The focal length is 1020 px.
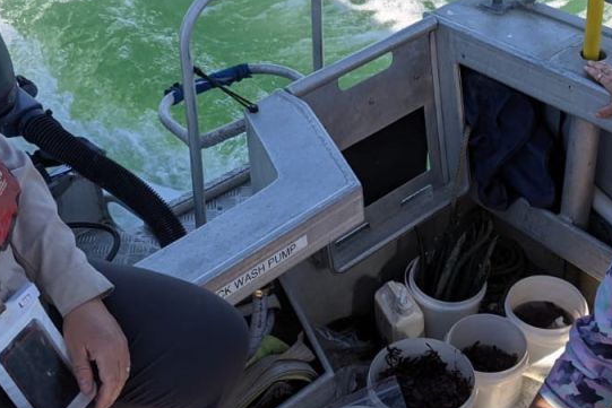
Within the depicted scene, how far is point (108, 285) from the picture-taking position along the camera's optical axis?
201cm

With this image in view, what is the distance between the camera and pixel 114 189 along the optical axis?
2915mm

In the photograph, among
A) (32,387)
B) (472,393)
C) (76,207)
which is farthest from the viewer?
(76,207)

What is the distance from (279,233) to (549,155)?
42.8 inches

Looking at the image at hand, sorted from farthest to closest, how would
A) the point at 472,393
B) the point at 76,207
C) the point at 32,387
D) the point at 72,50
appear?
the point at 72,50
the point at 76,207
the point at 472,393
the point at 32,387

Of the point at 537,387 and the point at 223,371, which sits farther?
the point at 537,387

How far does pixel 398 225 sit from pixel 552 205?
17.6 inches

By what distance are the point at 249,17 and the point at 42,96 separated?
138cm

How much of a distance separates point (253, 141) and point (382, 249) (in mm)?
721

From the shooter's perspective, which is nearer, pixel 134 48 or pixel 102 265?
pixel 102 265

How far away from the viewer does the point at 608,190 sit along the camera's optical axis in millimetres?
2811

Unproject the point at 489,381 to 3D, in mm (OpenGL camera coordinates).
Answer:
(471, -455, -2608)

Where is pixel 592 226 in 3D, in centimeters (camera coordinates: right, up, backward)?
(81, -6, -286)

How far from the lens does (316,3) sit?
2623 millimetres

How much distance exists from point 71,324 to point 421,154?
4.44 ft

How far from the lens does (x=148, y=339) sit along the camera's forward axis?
6.69 feet

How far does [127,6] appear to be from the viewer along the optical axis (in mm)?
6218

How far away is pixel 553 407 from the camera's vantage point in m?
2.24

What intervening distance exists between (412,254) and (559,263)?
44 cm

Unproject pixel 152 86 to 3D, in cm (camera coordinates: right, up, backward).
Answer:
(-83, 64, -551)

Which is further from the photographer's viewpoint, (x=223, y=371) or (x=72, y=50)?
(x=72, y=50)

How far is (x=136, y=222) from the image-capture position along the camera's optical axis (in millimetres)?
3433

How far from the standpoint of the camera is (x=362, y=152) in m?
2.85
